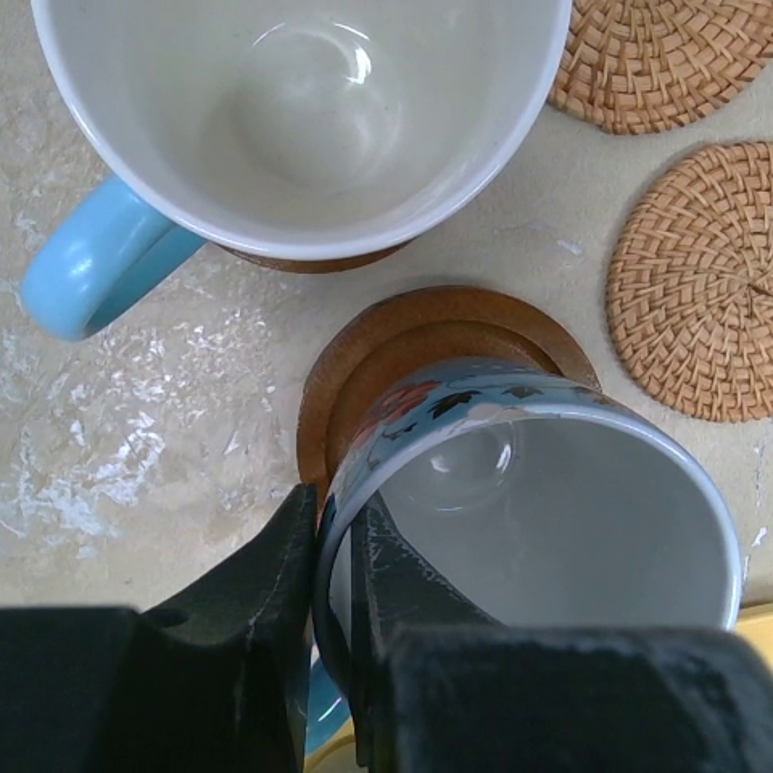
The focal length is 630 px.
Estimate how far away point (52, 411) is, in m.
0.218
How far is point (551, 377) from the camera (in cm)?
13.5
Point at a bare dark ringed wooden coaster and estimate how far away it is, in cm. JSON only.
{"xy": [413, 330], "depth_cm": 21.0}
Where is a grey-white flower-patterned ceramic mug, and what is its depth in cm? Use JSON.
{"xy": [545, 498], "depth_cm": 19.0}
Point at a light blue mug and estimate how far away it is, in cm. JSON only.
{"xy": [301, 129], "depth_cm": 20.1}
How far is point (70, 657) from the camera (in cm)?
3.2
